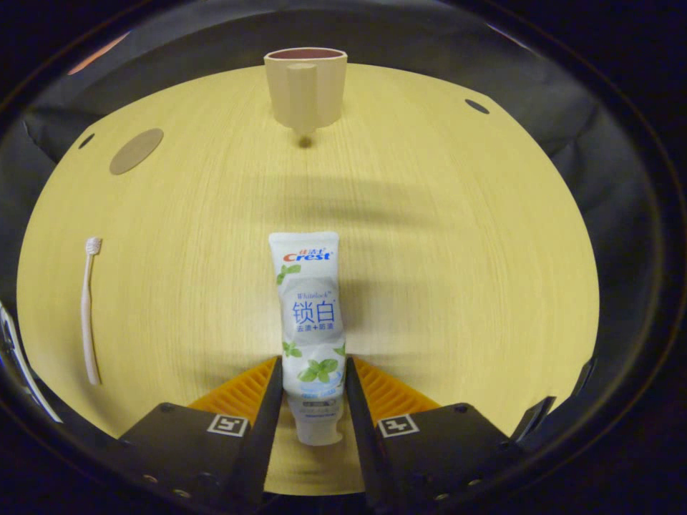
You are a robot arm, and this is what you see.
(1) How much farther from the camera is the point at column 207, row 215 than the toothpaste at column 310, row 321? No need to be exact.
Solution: About 4 cm.
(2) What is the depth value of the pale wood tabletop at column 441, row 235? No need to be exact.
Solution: About 18 cm.
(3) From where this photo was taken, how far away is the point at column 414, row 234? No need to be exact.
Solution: About 17 cm.
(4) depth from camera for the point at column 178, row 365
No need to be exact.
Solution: About 12 cm.
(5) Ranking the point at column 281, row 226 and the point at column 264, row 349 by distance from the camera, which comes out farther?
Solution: The point at column 281, row 226.
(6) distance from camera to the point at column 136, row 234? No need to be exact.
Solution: About 14 cm.
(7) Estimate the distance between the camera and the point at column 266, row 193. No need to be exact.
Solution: About 17 cm.
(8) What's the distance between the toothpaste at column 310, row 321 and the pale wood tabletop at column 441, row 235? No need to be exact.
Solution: About 13 cm.
